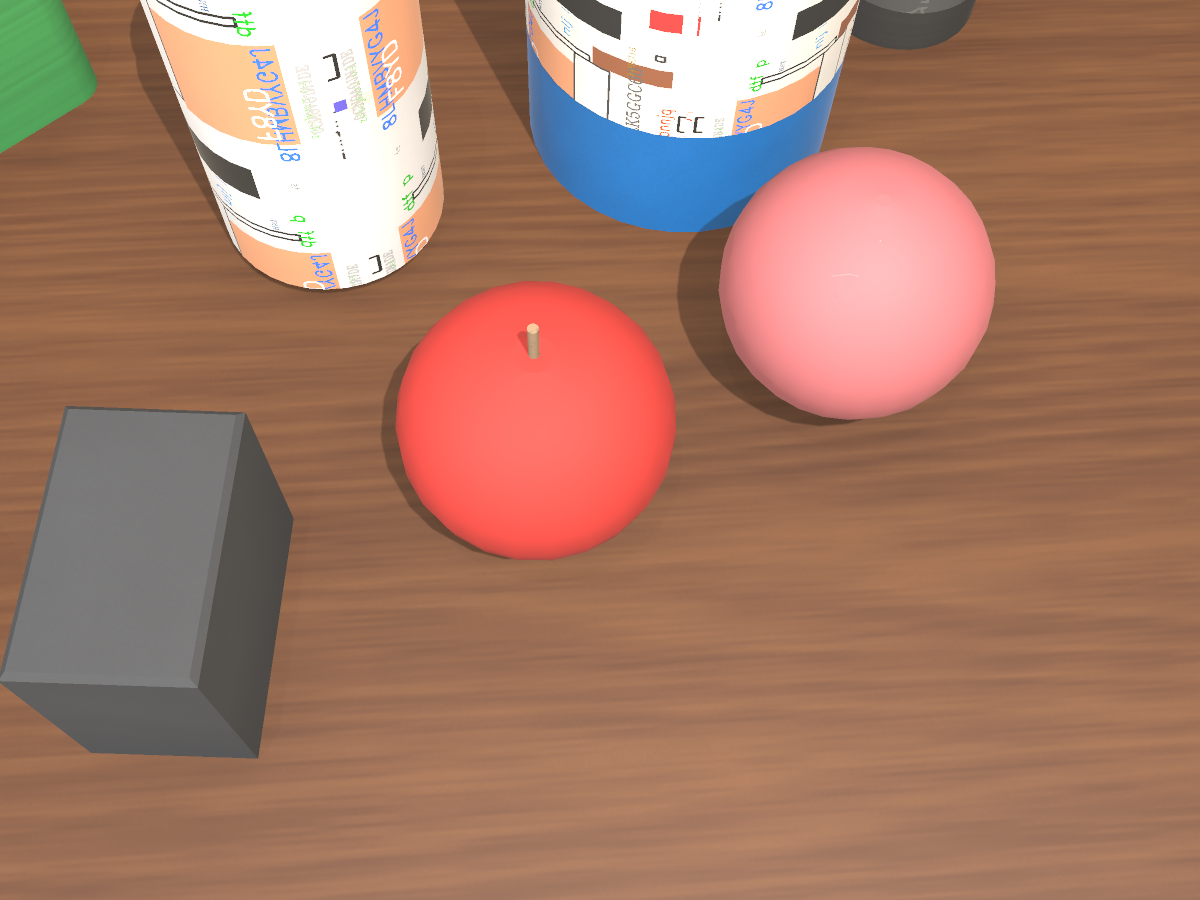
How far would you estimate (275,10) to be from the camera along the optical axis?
0.264 meters

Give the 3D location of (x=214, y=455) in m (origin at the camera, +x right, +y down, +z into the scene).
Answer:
(-0.080, 0.001, 0.271)

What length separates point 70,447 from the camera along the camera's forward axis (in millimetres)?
271

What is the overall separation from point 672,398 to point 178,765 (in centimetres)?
14.1

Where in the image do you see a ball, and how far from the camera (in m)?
[857, 283], 0.291 m

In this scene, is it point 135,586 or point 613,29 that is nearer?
point 135,586

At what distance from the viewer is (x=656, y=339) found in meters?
0.354

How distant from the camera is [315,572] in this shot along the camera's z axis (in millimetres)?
321

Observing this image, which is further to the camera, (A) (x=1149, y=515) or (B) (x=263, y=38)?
(A) (x=1149, y=515)

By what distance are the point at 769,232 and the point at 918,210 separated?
3.4 centimetres

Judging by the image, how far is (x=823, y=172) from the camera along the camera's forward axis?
0.992 feet

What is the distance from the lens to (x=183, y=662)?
0.822 ft

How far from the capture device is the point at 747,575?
0.324 meters

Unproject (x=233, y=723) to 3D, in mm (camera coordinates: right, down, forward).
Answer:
(-77, 58, 277)

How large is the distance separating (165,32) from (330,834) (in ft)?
0.587

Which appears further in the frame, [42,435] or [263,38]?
[42,435]

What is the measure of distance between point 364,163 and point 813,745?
174mm

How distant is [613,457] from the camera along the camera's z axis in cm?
28.2
